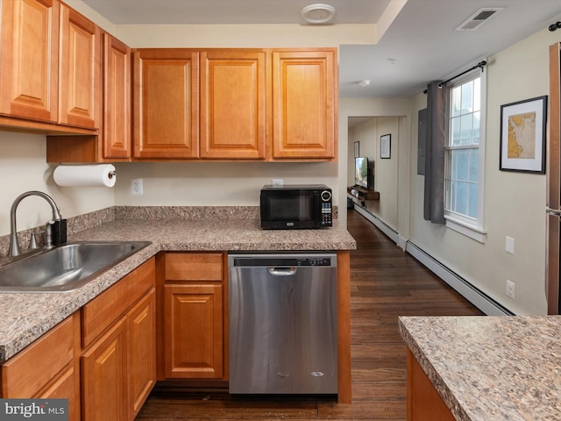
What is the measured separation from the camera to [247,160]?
261 centimetres

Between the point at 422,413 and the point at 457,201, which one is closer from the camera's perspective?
the point at 422,413

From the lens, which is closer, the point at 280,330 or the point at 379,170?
the point at 280,330

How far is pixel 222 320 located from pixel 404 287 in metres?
2.65

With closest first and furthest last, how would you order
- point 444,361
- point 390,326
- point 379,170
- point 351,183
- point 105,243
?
point 444,361
point 105,243
point 390,326
point 379,170
point 351,183

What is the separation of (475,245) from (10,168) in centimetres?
371

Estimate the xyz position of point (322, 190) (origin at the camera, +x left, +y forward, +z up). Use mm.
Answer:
(-249, 2441, 118)

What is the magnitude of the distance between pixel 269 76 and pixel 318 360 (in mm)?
1702

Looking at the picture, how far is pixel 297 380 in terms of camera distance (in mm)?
2201

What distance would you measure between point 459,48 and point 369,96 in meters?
2.48

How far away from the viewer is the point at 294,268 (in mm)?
2154

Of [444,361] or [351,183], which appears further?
[351,183]

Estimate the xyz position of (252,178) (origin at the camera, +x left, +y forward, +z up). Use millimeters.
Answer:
(200, 2951, 231)

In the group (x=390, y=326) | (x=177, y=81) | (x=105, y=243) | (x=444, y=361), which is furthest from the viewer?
(x=390, y=326)

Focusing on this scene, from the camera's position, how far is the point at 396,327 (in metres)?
3.21

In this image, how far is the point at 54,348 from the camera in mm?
1260

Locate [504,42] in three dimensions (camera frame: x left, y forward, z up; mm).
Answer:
(-1698, 3096, 1272)

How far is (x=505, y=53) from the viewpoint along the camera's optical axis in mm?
3254

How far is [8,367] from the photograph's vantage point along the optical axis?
1.04 meters

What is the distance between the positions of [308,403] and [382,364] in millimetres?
638

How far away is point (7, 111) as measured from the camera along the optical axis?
1451 millimetres

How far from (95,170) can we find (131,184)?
32.3 inches

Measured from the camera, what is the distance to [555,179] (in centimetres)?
213
